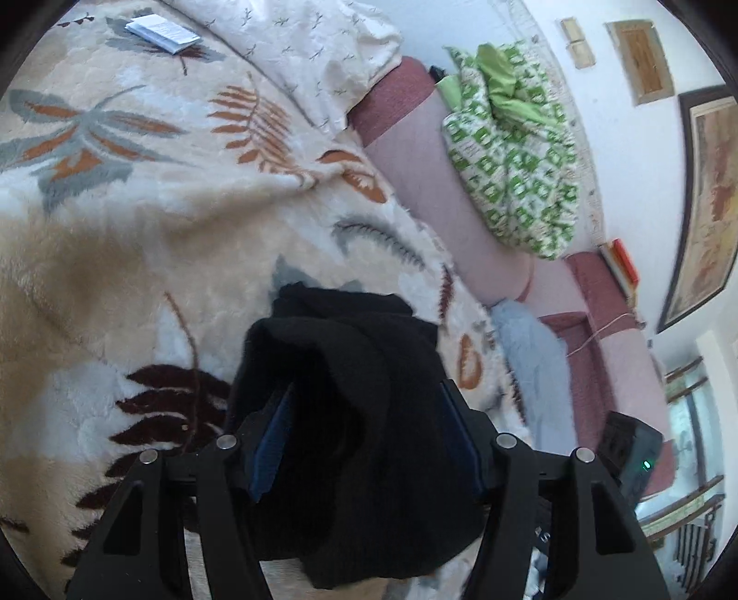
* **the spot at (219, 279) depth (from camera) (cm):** 14.2
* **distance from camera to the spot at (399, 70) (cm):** 39.2
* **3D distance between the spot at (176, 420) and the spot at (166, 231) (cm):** 8.5
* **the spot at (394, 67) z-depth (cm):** 38.2
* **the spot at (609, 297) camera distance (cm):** 78.6
